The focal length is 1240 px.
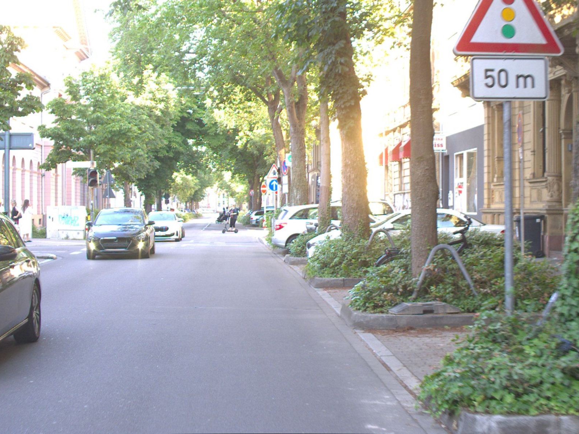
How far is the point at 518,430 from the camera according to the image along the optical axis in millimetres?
7570

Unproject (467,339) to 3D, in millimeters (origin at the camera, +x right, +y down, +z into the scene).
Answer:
(2018, 1373, 14081)

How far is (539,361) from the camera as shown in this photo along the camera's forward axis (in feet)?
28.1

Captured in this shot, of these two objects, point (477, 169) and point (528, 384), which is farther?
point (477, 169)

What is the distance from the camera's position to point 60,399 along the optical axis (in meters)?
9.70

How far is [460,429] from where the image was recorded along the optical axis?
8207 millimetres

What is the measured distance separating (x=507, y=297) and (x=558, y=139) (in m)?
16.8

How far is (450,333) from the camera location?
1464 cm

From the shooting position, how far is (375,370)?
11.6m

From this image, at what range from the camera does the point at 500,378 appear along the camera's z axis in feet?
26.9

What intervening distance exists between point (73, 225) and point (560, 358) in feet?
161

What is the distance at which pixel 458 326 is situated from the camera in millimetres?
14765

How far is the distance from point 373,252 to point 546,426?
48.9 ft

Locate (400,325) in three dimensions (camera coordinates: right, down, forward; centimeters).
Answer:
(132, 128, 1478)

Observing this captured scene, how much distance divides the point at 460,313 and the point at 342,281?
6.97 m

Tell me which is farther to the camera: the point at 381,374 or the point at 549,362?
the point at 381,374

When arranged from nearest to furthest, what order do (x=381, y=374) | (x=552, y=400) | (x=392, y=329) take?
(x=552, y=400) → (x=381, y=374) → (x=392, y=329)

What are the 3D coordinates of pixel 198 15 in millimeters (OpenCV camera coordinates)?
(-2417, -5304, 32806)

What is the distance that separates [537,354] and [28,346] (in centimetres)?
662

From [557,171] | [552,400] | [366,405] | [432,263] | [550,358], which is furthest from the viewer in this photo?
[557,171]

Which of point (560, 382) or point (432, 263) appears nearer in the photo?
point (560, 382)

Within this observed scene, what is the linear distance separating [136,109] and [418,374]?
184 feet

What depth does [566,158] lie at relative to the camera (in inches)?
1185
